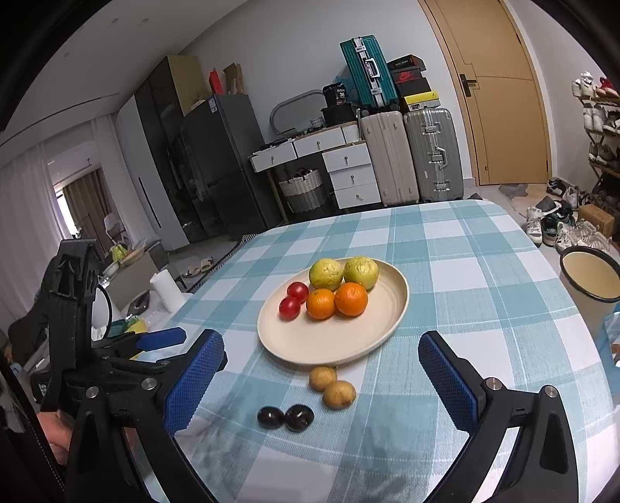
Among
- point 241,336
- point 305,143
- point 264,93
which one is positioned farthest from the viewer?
point 264,93

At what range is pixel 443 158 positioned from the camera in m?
1.337

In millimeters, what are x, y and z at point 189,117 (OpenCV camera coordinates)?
(-1244, -1426, 1658)

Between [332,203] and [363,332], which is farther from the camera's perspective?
[332,203]

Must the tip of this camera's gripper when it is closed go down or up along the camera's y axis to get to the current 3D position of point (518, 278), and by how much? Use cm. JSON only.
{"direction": "up", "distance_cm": 2.3}

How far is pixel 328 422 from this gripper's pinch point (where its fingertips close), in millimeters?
116

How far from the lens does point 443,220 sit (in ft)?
1.440

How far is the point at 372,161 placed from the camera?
1.566m

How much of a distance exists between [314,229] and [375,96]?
134.8 centimetres

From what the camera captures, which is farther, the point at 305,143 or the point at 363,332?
the point at 305,143

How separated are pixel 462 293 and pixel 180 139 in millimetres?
2729

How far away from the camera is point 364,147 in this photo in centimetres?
151.9

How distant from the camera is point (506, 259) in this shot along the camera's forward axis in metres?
0.277

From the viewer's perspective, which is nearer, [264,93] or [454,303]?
[454,303]

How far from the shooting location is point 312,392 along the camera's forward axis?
8.50 inches

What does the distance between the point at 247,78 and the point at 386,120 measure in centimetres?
155.6

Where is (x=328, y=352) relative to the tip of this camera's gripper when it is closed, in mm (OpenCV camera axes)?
(7, 57, 124)

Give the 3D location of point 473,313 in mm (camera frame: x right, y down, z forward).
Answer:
(174, 52, 229)

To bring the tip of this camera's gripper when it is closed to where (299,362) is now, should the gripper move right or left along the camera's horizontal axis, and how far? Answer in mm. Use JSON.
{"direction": "left", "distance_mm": 22}

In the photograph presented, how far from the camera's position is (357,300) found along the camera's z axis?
0.274m

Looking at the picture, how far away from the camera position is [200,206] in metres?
2.369

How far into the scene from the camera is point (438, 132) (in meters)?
1.254

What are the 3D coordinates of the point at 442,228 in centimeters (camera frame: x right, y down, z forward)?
(23.4, -7.7, 41.4)

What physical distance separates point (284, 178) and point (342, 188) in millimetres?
649

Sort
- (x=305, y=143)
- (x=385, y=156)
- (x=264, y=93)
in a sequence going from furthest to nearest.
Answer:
(x=264, y=93) > (x=305, y=143) > (x=385, y=156)

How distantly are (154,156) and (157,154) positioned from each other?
77 mm

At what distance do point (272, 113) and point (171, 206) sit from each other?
166.6 centimetres
